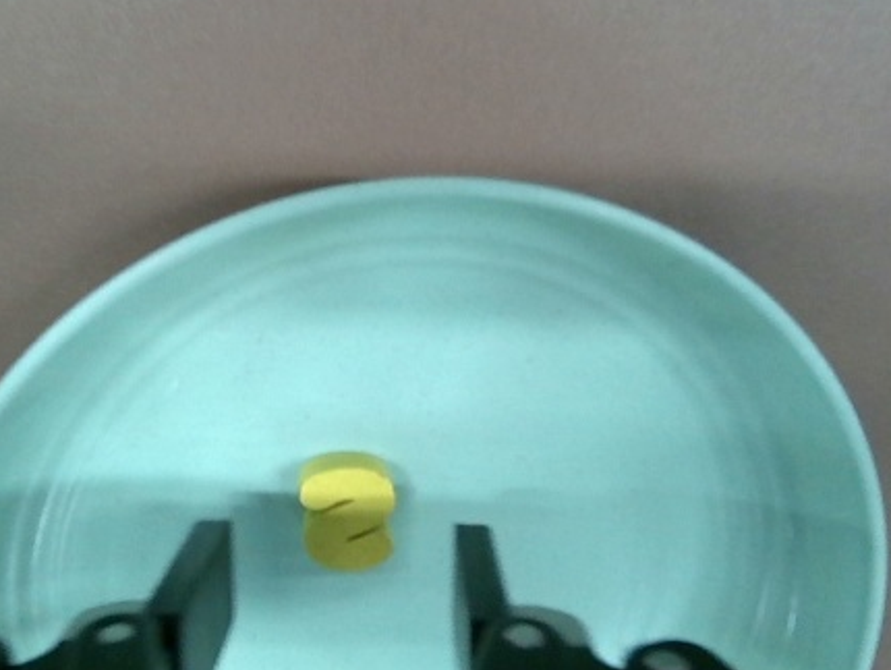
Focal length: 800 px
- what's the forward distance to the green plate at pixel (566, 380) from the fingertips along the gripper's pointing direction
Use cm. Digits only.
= 0.7
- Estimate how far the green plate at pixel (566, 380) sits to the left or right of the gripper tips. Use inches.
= 1.8 right
